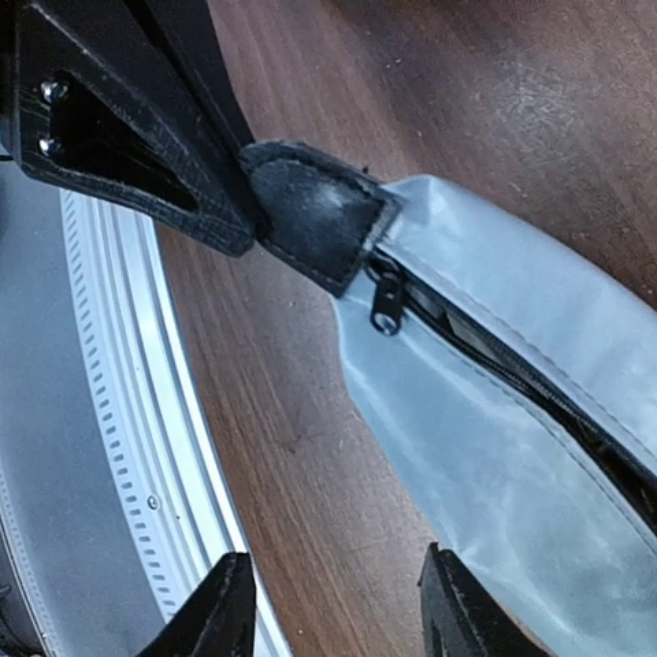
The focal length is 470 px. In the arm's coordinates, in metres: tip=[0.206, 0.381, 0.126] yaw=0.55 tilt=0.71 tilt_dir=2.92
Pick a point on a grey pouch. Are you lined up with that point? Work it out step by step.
Grey pouch: pixel (574, 451)
Where the gripper would land if lowered vertically: (474, 464)
Error right in the image ≈ 0.047 m
Error up in the image ≈ 0.027 m
Image right, in the arm's axes = (cos(yaw), sin(yaw)) = (cos(0.55), sin(0.55)) = (0.853, 0.523)
Image up, in the arm's axes = (-sin(yaw), cos(yaw)) = (-0.523, 0.853)
Move = error right × image right + error up × image up = 0.047 × (0.853, 0.523) + 0.027 × (-0.523, 0.853) = (0.026, 0.048) m
Target = tip + move = (0.206, 0.381) + (0.026, 0.048) = (0.232, 0.429) m
Distance to move = √(0.026² + 0.048²) = 0.055 m
Lined up (within 0.02 m)? 0.055 ≥ 0.02, so no
